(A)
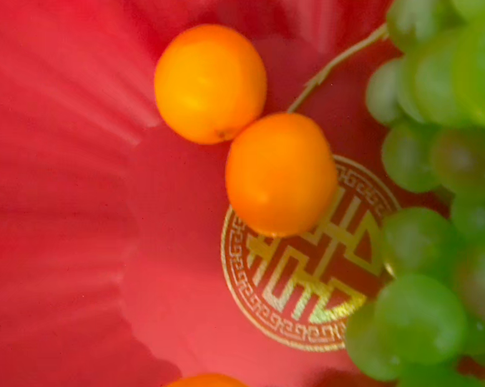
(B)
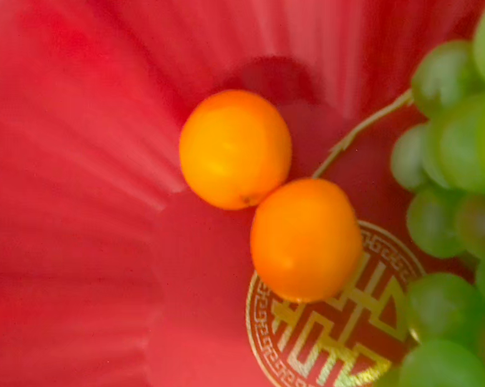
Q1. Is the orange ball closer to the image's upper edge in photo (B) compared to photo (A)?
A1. no

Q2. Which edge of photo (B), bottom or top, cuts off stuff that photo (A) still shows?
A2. bottom

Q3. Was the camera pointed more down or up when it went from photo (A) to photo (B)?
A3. up

